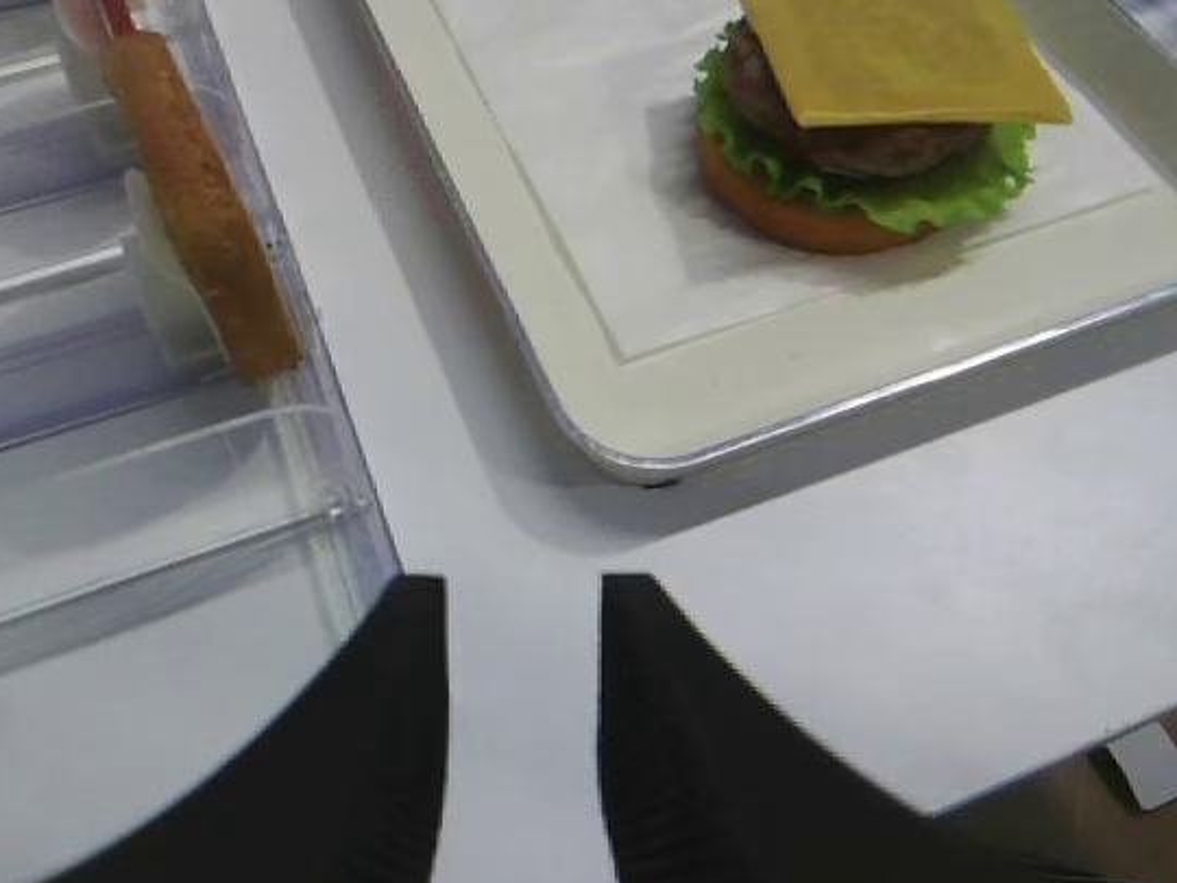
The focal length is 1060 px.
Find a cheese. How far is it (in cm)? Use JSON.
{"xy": [896, 35], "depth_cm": 34.3}
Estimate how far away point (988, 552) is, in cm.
29.8
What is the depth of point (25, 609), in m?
0.295
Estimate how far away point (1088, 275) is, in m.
0.348
